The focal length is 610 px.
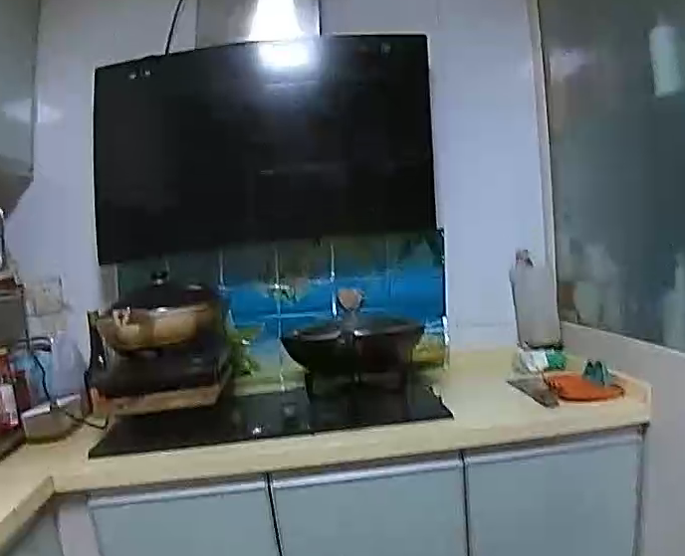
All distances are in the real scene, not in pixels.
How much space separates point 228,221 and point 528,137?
830mm

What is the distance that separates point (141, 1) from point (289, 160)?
0.689 meters

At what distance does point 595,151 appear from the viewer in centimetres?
131.9

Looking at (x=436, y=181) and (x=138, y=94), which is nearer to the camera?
(x=138, y=94)

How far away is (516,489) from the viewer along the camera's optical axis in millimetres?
1082

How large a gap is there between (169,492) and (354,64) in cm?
106.9

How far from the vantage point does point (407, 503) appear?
1.075 meters

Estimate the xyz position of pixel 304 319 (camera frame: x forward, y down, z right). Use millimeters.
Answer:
(1615, 108, -100)

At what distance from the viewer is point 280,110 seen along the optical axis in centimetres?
147.7

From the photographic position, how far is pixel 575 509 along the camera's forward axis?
109.1 cm

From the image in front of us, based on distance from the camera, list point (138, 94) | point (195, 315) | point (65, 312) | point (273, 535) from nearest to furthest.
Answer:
point (273, 535) → point (195, 315) → point (138, 94) → point (65, 312)

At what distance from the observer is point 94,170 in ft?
4.760

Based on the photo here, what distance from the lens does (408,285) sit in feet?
5.334

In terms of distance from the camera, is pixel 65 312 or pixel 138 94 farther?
pixel 65 312

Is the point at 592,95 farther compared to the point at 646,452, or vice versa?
the point at 592,95

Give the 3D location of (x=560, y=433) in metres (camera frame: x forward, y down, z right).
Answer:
(1.085, 0.287, 0.412)

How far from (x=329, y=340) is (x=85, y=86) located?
1.045 metres

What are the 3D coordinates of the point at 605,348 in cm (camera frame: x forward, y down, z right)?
(129.6, 14.5, 59.3)

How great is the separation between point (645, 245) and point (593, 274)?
26.9 cm

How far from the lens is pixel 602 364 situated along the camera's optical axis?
1.204m

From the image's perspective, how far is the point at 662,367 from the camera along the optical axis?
1045mm

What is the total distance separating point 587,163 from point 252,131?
0.798 metres

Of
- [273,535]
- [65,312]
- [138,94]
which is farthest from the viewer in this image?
[65,312]
